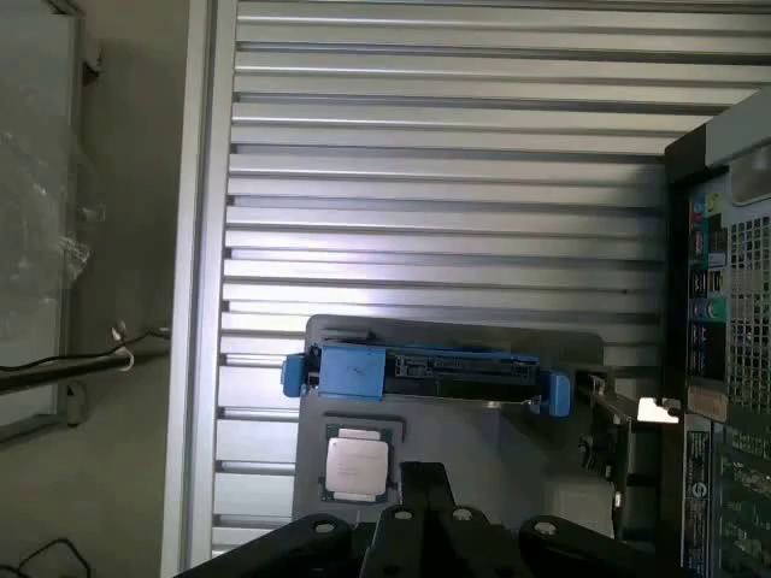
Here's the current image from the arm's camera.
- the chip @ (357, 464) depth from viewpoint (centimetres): 32.2
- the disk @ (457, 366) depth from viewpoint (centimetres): 19.2
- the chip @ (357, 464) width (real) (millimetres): 44
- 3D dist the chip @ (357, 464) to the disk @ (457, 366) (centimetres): 16.3
